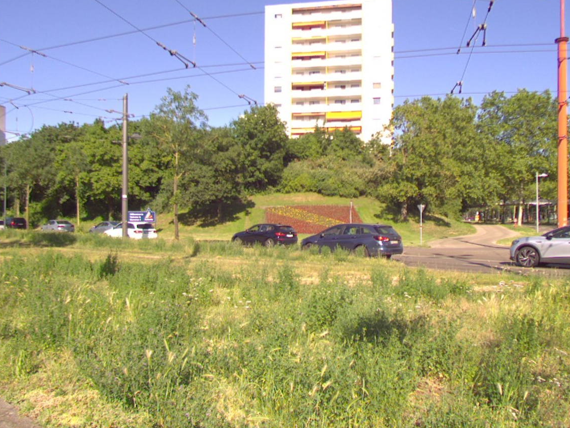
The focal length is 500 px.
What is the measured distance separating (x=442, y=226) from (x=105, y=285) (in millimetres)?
45135

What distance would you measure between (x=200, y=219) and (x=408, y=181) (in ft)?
66.8

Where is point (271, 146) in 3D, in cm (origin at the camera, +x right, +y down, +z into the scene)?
(-136, -695, 5278)

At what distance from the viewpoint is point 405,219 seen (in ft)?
157

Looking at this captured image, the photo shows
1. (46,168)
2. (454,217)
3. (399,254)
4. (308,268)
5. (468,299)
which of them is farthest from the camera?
(454,217)

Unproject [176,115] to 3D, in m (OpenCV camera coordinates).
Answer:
(-5.62, -4.93, 26.00)

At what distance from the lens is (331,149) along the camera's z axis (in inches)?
2494

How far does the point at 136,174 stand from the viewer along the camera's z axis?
53981 mm

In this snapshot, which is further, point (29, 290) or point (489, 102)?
point (489, 102)

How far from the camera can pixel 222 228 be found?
46008mm

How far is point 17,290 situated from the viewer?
7314 millimetres

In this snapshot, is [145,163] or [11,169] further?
[145,163]

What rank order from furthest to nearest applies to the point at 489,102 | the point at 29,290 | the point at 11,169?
the point at 489,102 → the point at 11,169 → the point at 29,290

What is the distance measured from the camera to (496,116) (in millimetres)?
72411

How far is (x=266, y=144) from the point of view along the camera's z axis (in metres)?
54.4

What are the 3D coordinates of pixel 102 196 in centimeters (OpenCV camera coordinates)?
(-1959, -189, 5419)

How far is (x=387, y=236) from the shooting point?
1871 cm

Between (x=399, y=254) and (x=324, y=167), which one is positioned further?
(x=324, y=167)

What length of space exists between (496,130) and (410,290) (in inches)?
2689

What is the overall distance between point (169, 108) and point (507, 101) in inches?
2425

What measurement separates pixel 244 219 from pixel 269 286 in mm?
38797

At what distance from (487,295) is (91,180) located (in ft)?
160

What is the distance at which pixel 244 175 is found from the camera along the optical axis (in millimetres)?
47105
